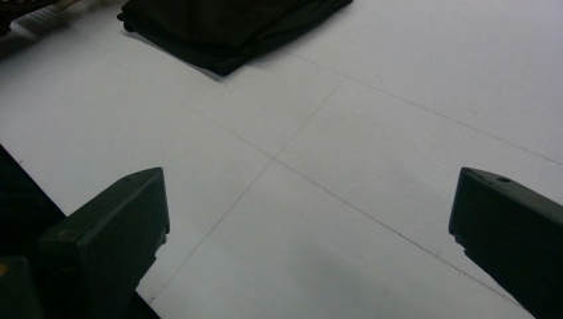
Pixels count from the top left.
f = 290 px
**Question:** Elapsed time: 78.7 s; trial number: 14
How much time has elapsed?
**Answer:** The elapsed time is 78.7 s.

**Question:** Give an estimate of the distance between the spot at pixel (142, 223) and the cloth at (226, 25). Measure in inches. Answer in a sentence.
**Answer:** Measured in 3D, the distance from the spot at pixel (142, 223) to the cloth at (226, 25) is 8.5 inches.

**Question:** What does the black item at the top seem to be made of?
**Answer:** Soft fabric

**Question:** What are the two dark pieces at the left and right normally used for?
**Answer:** Gripping and holding objects

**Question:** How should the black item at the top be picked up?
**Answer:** Pinch an edge and lift gently

